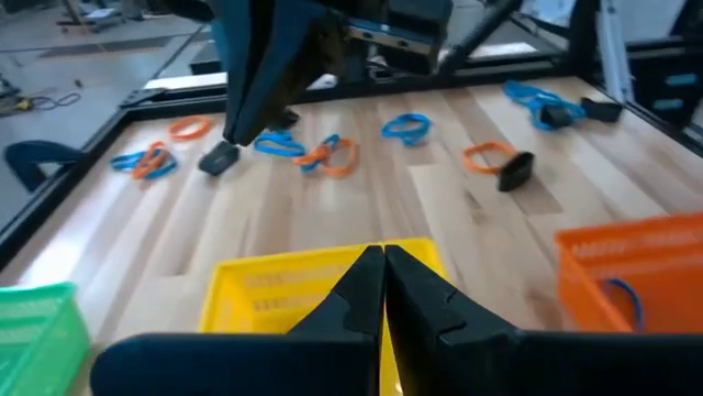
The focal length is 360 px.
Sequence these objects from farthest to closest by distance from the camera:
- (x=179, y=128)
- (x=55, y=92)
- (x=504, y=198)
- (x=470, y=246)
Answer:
1. (x=55, y=92)
2. (x=179, y=128)
3. (x=504, y=198)
4. (x=470, y=246)

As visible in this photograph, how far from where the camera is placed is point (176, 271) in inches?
12.63

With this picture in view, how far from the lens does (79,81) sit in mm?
3331

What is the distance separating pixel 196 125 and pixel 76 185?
0.173m

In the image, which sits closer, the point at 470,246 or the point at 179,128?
the point at 470,246

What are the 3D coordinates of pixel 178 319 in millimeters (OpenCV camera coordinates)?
(-139, 94, 281)

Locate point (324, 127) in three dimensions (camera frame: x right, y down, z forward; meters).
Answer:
(-0.042, -0.104, 0.503)

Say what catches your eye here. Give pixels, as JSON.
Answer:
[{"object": "blue band", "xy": [625, 299]}]

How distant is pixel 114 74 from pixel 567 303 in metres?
4.197

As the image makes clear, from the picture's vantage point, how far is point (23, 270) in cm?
33.4

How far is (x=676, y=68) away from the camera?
56.5 cm

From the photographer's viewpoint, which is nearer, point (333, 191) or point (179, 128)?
point (333, 191)

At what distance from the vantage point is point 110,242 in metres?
0.355

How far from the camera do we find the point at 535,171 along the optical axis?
389 mm

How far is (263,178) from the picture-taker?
1.378 ft

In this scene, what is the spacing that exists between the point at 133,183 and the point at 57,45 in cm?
521.4

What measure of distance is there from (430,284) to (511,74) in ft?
1.915

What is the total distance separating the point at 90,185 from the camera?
0.436 metres
